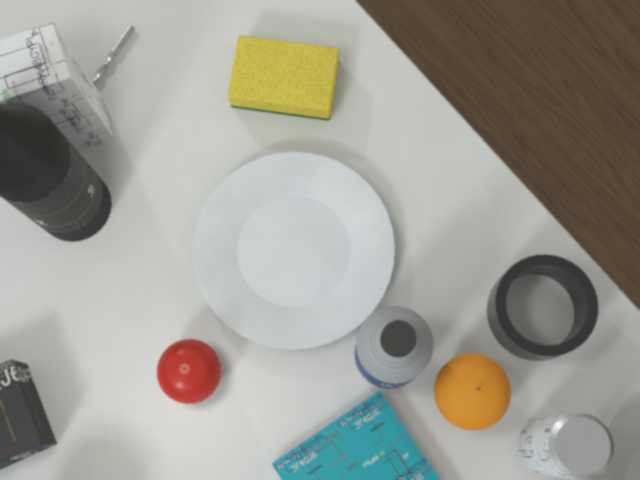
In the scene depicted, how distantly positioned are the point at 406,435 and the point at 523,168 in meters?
0.869

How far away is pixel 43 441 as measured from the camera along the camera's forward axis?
0.829 meters

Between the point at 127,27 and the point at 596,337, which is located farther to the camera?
the point at 127,27

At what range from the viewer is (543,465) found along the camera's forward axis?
2.554 ft

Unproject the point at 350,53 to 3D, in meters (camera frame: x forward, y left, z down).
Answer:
(0.956, -0.032, -0.197)

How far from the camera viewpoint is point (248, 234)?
2.981 feet

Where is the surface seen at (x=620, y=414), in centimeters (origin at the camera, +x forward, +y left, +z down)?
(85.2, -28.3, 16.4)

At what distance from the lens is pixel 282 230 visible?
909 millimetres

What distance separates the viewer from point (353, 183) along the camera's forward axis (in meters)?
0.909

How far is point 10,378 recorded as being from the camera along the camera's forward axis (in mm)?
835

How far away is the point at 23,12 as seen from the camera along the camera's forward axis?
0.971 meters

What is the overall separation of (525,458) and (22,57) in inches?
22.71

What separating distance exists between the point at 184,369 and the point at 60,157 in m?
0.220

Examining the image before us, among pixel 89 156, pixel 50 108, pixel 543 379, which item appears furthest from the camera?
pixel 89 156

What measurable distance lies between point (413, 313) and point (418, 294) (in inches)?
4.14

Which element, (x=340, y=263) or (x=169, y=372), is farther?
(x=340, y=263)

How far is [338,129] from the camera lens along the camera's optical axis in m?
0.937
